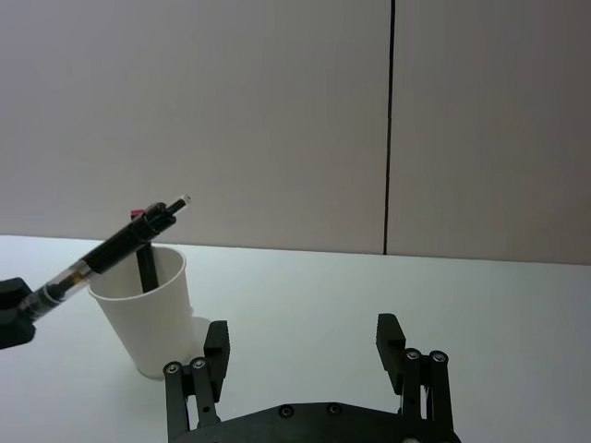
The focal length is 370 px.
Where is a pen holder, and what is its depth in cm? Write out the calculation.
Position in the image: (152, 322)
Edge pixels: (117, 334), (186, 291)
Span in the image = sqrt((186 - 117)^2 + (334 - 291)^2) = 81 px
Physical span ≈ 7.4 cm
Depth = focal length * physical span / span in the image = 370 * 7.4 / 81 = 33.8 cm
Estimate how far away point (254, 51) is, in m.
0.442
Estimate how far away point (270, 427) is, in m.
0.097
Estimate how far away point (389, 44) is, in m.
0.403
